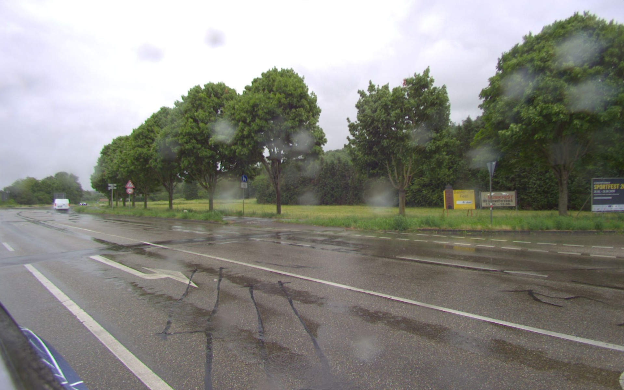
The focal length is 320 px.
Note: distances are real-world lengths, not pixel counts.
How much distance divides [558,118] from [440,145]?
18.6 ft

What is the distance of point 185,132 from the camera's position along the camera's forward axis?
26979mm

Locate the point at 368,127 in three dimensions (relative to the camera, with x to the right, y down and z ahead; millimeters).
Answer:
(3770, -3984, 19997)

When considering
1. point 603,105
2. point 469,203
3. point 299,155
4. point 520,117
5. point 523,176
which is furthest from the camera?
point 523,176

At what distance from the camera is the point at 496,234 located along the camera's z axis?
14.1m

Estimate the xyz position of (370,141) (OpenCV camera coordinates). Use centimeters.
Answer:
(411, -328, 2098)

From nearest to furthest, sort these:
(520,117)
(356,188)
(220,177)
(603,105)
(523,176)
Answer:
(603,105)
(520,117)
(220,177)
(523,176)
(356,188)

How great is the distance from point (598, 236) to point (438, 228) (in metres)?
6.35

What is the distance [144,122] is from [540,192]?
46.4 m

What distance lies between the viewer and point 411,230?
1496 centimetres

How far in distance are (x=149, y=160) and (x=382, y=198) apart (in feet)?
107

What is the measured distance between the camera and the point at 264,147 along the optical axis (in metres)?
22.8

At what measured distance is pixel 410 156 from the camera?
869 inches

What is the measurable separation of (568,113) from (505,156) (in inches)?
194

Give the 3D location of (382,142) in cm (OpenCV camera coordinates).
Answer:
(460, -306, 1973)

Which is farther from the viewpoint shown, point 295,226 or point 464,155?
point 464,155

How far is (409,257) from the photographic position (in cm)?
2014

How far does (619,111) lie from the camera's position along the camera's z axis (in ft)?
50.7

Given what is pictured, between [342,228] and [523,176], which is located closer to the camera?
[342,228]

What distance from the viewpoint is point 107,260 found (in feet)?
25.6

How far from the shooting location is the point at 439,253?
48.9ft

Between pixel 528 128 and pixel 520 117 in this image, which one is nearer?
pixel 528 128

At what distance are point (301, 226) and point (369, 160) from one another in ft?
20.1
